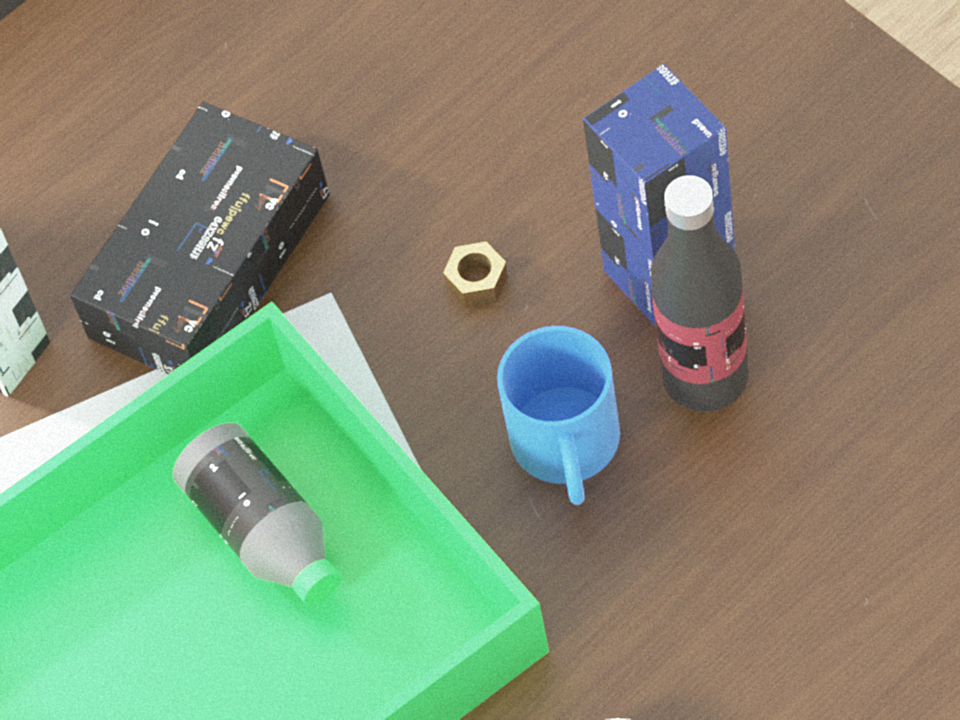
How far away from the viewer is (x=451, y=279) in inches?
90.85

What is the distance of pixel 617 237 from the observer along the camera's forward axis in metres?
2.25

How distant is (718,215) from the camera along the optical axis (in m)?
2.22

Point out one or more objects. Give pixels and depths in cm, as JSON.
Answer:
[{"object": "bottle", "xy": [698, 304], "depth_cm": 213.4}, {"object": "box", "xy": [642, 169], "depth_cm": 212.8}]

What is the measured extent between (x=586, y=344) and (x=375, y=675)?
0.865 feet

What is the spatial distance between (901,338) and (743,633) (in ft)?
0.82

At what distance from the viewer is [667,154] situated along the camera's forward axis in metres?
2.13

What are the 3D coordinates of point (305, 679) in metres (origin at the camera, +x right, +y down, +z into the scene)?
(-0.117, 0.214, 2.185)

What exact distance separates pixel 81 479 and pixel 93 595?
0.261 ft

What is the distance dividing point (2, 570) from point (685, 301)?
511 millimetres

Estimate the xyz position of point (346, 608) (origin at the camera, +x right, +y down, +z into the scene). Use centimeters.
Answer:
(-9.0, 16.8, 220.8)

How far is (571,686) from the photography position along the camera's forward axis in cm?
216.6

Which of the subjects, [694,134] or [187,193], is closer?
[694,134]

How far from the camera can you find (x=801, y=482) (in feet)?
7.29

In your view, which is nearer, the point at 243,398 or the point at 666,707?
the point at 666,707

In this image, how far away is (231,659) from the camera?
2198mm

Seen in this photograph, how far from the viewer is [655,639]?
2176 millimetres
